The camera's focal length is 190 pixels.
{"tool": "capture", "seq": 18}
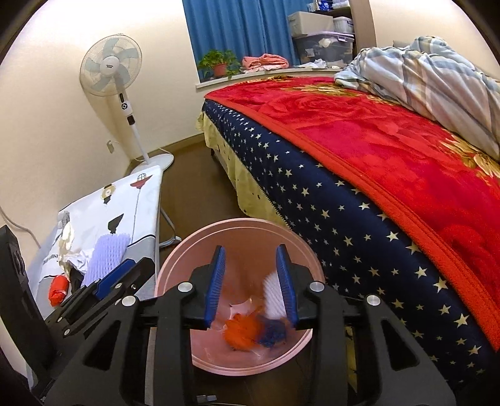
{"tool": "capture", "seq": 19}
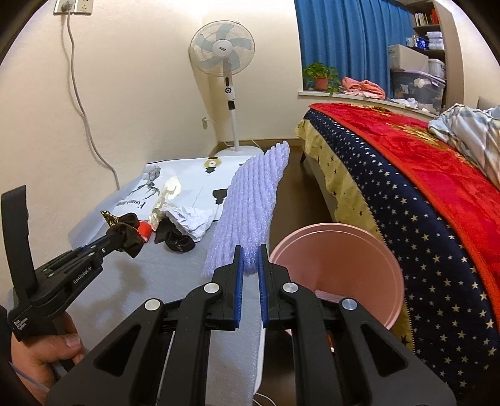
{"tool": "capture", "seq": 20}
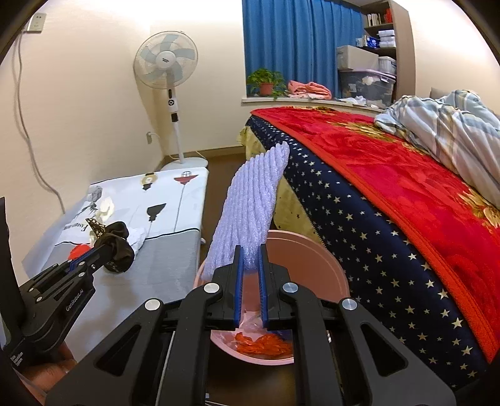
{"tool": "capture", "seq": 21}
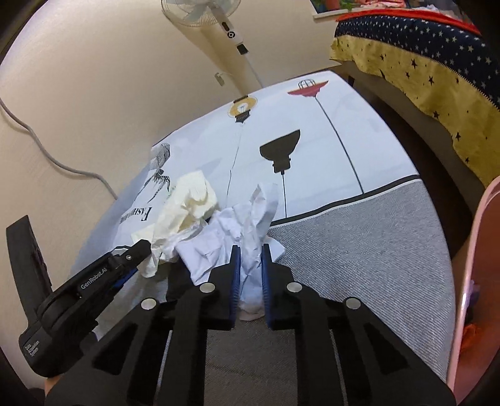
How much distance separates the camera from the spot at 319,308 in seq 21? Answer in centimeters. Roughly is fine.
6 cm.
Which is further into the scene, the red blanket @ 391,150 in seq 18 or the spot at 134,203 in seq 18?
The spot at 134,203 in seq 18.
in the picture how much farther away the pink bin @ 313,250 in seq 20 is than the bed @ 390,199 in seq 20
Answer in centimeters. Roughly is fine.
12 cm.
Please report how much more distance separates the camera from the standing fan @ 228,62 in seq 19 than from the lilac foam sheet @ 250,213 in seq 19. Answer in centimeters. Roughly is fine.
90 cm.
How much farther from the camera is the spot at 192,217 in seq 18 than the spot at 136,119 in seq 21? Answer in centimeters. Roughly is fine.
49 cm.
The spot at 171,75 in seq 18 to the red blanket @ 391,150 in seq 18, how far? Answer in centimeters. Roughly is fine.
155 cm.
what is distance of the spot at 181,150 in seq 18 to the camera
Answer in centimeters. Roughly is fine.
155 cm.
